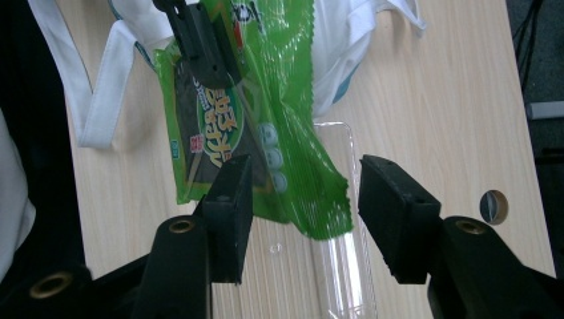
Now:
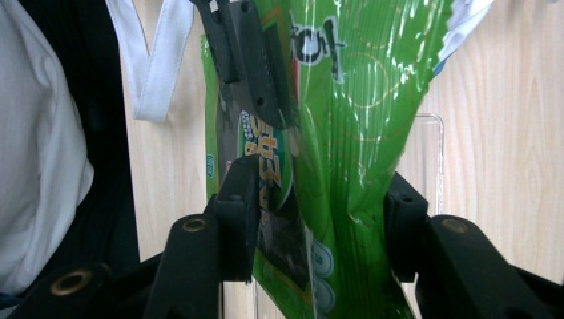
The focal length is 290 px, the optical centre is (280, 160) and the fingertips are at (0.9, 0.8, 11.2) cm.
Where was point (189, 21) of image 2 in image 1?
[131, 60]
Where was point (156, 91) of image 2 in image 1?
[100, 120]
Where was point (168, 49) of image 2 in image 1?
[111, 83]
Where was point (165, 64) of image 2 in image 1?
[109, 96]
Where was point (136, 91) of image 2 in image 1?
[80, 122]
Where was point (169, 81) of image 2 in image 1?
[113, 111]
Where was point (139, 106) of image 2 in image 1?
[83, 135]
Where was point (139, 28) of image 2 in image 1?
[81, 68]
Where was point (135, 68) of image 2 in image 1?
[78, 102]
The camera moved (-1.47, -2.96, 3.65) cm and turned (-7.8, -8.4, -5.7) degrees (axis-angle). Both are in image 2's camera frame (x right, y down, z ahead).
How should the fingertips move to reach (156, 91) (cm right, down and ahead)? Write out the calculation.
Same point in image 1: (100, 120)
Lens distortion: small
Without the rotation = (100, 120) rotated by (7.8, 8.4, 5.7) degrees = (156, 68)
Disparity in y = 68 - 91 = -23 px
Pixels from centre = 68 - 160 = -92 px
Depth = (focal length * move down - pixels from centre * move ahead) / disparity = (290 * (-2.96) - (-92) * 3.65) / (-23) = (-858.4 - (-335.8)) / (-23) = -522.6 / (-23) = 22.7 cm
Right of the camera = (x - centre x) * depth / focal length = (156 - 280) * 22.7 / 290 = -9.7 cm
Down from the camera = (y - centre y) * depth / focal length = (91 - 160) * 22.7 / 290 = -5.4 cm
Offset = (right, down, depth) - fingertips = (-9.7, -5.4, 22.7) - (0.9, 0.8, 11.2) = (-10.6, -6.2, 11.5) cm
Would closing now pinch that exact spot? no
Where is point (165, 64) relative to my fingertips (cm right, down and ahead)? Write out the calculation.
Same point in image 1: (109, 96)
Lens distortion: small
Without the rotation = (109, 96) rotated by (7.8, 8.4, 5.7) degrees = (165, 45)
Disparity in y = 45 - 64 = -19 px
Pixels from centre = 45 - 160 = -115 px
Depth = (focal length * move down - pixels from centre * move ahead) / disparity = (290 * (-2.96) - (-115) * 3.65) / (-19) = (-858.4 - (-419.75)) / (-19) = -438.65 / (-19) = 23.1 cm
Right of the camera = (x - centre x) * depth / focal length = (165 - 280) * 23.1 / 290 = -9.2 cm
Down from the camera = (y - centre y) * depth / focal length = (64 - 160) * 23.1 / 290 = -7.6 cm
Offset = (right, down, depth) - fingertips = (-9.2, -7.6, 23.1) - (0.9, 0.8, 11.2) = (-10.1, -8.4, 11.9) cm
Would closing now pinch that exact spot? no
